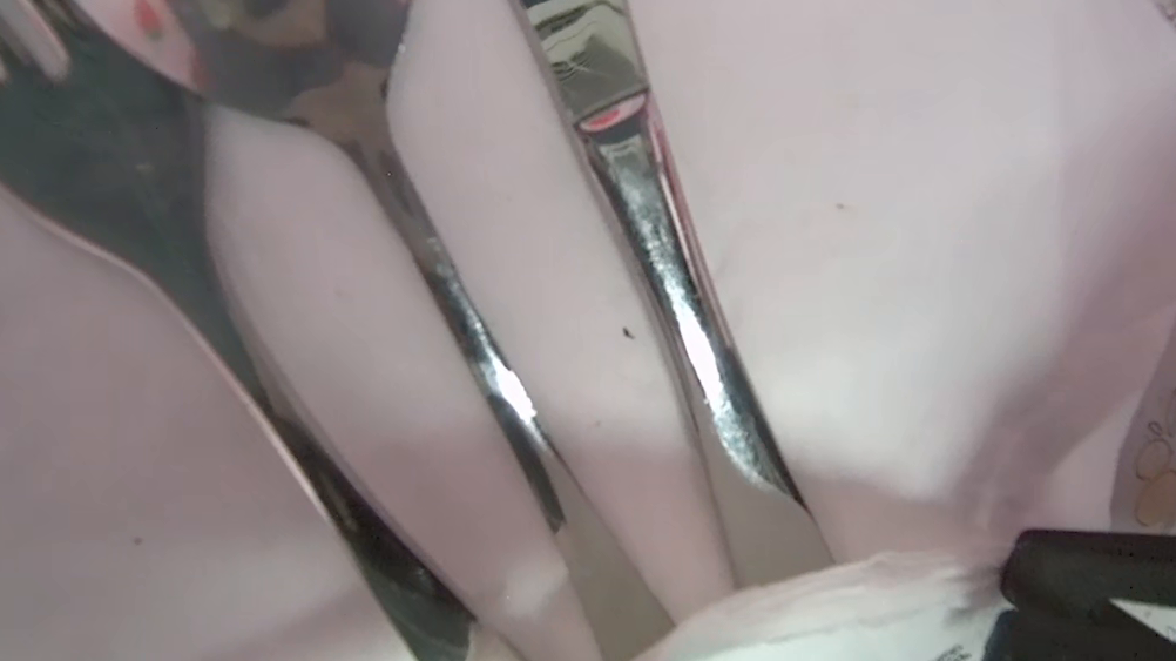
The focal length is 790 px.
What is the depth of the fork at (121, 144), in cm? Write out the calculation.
Real size ≈ 2.0 cm
Endpoints: (36, 217), (182, 92)
Size in the image = sqrt((182 - 36)^2 + (217 - 92)^2) = 192 px
Distance = focal length * real size / size in the image = 790 * 2.0 / 192 = 8.2 cm
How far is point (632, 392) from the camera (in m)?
0.113
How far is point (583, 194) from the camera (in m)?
0.104
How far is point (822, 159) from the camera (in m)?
0.115
